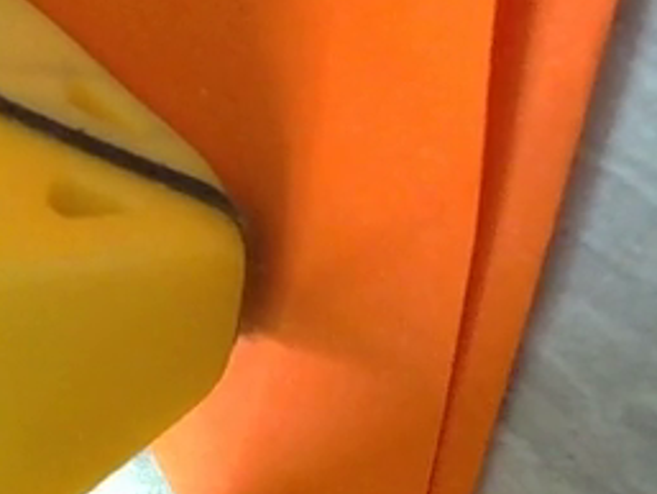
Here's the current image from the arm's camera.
Input: The point at (90, 462) is how far from the camera (millimeters)? Just the number.
Output: 69
Input: What's the depth to the point at (98, 213) (millimeters)? Just the number.
Output: 67
Input: How much distance separates the camera from the point at (251, 244) (millimeters)? Just the number.
Output: 76
Input: depth of the point at (249, 349)
Use millimeters. Just the number.
Output: 80
Input: The point at (251, 244) and the point at (371, 346): distance (millimeters)? Just the number.
Output: 12
Input: Camera distance of the point at (371, 346) (millimeters)? Just the number.
Output: 73
Input: So is the point at (548, 477) further from the camera than 200 millimeters, would you say? Answer yes or no.
Output: No
Input: Is the camera more than 30 millimeters away from the point at (405, 462)? Answer yes or no.
Output: Yes
